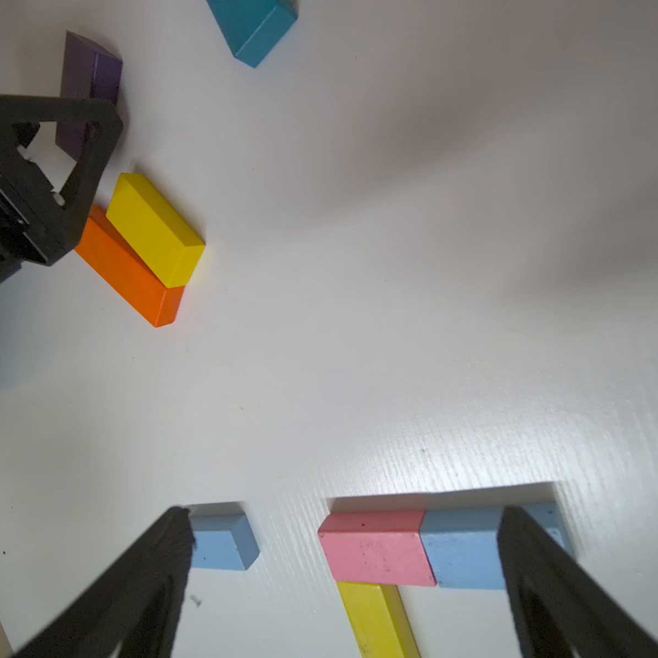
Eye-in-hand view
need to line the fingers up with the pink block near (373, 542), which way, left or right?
Right.
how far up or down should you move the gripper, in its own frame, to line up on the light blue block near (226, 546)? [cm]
Down: 13.5 cm.
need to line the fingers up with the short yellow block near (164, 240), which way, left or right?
Left.
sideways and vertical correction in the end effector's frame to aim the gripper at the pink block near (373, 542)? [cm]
Right: 1.7 cm; down: 8.3 cm.
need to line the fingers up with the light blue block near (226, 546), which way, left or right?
Left.
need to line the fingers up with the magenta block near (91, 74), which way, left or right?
Left.
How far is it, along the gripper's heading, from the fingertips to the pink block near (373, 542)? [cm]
5.6 cm.
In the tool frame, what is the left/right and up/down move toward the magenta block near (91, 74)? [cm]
Left: 13.5 cm; up: 11.2 cm.
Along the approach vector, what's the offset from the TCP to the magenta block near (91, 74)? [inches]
6.7 in.
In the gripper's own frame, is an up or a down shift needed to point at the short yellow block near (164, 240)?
Up.
